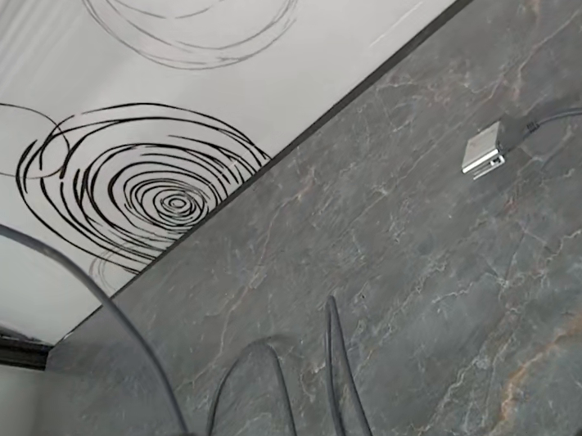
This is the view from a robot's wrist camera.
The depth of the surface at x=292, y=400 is 47cm.
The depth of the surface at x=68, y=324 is 97cm.
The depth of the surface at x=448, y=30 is 45cm.
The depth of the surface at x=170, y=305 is 70cm.
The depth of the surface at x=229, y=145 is 65cm.
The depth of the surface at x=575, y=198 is 32cm.
